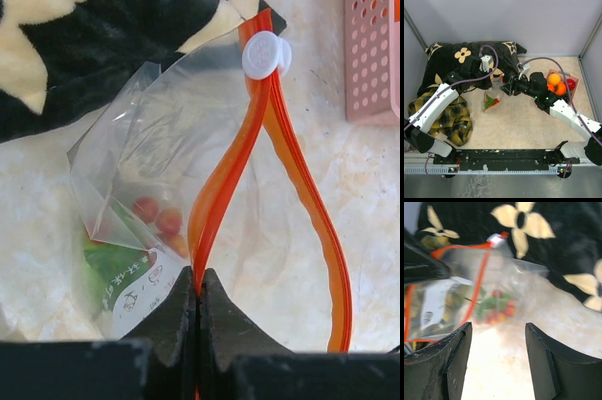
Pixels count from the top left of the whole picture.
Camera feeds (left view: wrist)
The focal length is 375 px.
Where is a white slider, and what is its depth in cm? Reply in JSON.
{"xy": [267, 54], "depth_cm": 12.5}
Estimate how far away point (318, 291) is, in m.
0.428
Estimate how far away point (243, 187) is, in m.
0.402
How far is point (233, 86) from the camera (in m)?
0.385
